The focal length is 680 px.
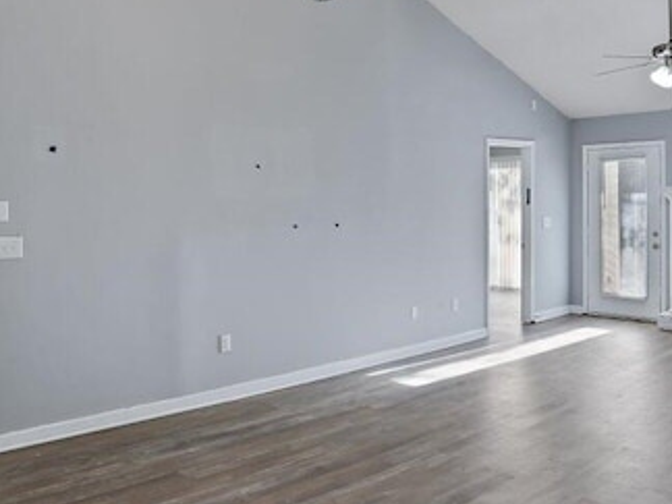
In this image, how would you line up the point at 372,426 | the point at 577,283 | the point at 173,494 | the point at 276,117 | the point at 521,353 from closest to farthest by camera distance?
the point at 173,494 < the point at 372,426 < the point at 276,117 < the point at 521,353 < the point at 577,283

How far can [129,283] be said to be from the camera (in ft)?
15.4

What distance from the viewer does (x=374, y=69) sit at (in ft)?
20.0

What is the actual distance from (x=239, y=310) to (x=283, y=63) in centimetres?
199

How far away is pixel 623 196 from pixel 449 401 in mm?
4656

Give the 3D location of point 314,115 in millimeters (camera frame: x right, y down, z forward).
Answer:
(-173, -1151, 5651)

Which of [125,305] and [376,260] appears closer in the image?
[125,305]

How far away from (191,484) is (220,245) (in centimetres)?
192

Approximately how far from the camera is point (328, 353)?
5.88m

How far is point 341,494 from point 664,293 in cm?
585

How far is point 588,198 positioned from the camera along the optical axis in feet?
28.1

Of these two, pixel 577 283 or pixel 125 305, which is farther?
pixel 577 283

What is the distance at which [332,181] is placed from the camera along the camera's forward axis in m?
5.82

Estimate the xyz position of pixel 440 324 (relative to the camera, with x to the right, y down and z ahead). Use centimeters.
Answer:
(108, 73, 687)

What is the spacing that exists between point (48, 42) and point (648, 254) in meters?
6.89

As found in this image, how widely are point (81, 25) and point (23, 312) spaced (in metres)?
1.84

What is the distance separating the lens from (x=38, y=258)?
14.2 feet

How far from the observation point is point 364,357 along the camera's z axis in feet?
20.2

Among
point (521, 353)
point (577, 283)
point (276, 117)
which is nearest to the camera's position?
point (276, 117)

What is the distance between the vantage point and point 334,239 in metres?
5.88

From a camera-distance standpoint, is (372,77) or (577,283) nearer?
(372,77)

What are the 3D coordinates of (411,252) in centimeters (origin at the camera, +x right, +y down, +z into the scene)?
(75, 0, 654)

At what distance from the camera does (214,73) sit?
503cm
